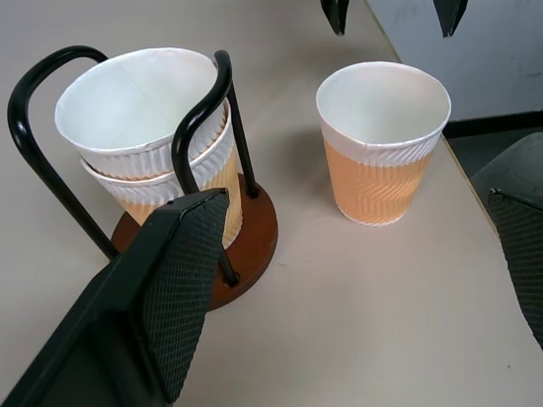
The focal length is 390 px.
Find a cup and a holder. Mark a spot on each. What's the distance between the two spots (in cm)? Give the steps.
Cup: pixel (385, 111), depth ≈ 25.5 cm
Holder: pixel (244, 261), depth ≈ 22.5 cm
Gap across the image ≈ 12.7 cm
Depth gap = 25.5 − 22.5 = 3.0 cm
Straight-line distance = √(gap across the image² + depth gap²) = √(12.7² + 3.0²) = 13.0 cm
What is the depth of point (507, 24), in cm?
96.9
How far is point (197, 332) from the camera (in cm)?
8.2
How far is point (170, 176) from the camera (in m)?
0.16
